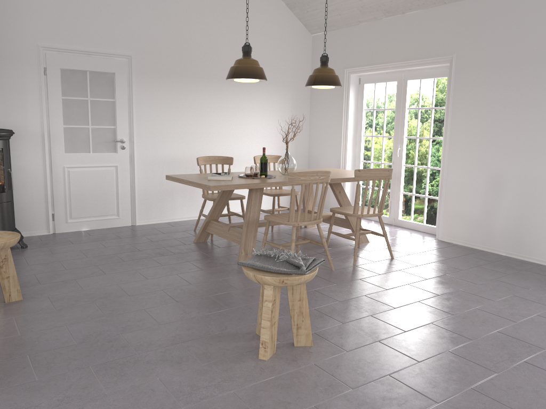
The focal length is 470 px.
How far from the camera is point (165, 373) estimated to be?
95.4 inches

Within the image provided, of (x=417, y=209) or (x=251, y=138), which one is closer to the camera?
(x=417, y=209)

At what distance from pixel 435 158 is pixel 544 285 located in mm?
2202

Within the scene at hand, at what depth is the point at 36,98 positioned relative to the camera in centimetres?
513

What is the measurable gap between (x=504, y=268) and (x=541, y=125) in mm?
1402

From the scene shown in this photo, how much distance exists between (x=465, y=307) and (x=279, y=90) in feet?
14.6

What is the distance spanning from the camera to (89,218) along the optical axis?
564 centimetres

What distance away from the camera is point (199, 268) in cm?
421

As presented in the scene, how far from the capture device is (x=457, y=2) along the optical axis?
201 inches

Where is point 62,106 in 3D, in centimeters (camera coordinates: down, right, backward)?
(-110, -236, -530)

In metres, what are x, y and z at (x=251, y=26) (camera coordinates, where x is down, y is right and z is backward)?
(-2.44, -0.30, -6.49)

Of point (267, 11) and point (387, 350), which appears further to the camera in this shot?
point (267, 11)

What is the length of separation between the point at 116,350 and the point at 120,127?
11.9ft

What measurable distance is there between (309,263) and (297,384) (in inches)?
26.5

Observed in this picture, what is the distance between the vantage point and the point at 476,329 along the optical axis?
3.03 m

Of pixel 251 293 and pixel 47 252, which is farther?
pixel 47 252

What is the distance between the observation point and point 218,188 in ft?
13.5

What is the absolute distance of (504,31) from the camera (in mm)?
4712

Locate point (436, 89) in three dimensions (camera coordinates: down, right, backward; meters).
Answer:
(-1.37, 1.95, -5.65)

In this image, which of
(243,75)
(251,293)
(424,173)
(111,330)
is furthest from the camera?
(424,173)

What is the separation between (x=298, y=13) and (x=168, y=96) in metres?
2.32

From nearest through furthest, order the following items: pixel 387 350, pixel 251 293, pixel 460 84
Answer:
pixel 387 350, pixel 251 293, pixel 460 84

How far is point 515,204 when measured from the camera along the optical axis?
4752 millimetres
